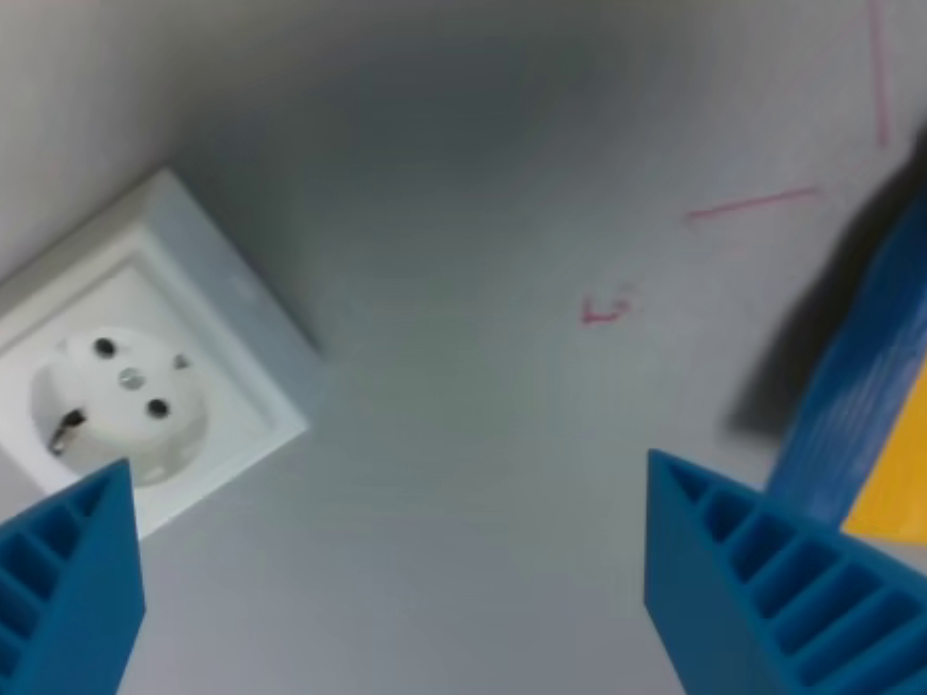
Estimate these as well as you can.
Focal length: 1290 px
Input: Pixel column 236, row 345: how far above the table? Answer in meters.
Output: 0.049 metres.
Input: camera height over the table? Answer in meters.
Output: 0.315 metres.
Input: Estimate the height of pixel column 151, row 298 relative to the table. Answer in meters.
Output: 0.051 metres.
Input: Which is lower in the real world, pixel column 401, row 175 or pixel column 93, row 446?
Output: Pixel column 401, row 175.
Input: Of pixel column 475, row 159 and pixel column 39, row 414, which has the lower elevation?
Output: Pixel column 475, row 159.
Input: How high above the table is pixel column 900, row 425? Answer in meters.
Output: 0.038 metres.
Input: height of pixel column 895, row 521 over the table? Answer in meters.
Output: 0.038 metres.
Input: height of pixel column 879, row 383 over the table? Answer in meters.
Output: 0.036 metres.
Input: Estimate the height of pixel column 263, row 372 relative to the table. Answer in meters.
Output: 0.048 metres.
